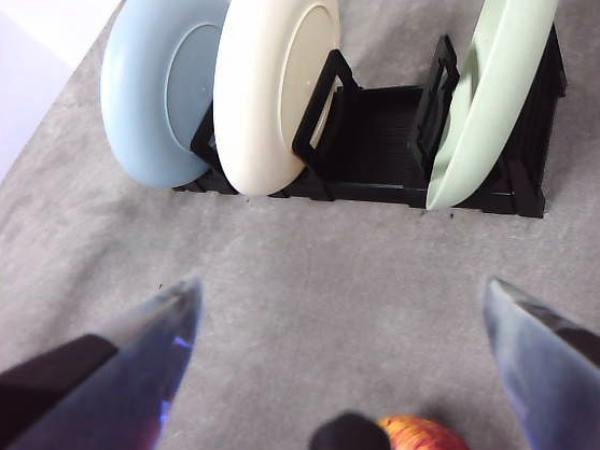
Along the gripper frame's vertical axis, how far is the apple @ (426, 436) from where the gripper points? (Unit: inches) 5.2in down
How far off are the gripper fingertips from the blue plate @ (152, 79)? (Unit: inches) 12.8in
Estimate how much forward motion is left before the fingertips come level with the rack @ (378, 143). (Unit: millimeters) 312mm
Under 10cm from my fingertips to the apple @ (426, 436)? No
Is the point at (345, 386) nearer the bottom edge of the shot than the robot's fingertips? Yes
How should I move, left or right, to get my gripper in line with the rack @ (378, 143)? Right
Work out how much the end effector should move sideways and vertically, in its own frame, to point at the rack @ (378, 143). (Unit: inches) 1.3in right, then 1.7in down
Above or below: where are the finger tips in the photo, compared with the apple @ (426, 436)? Above
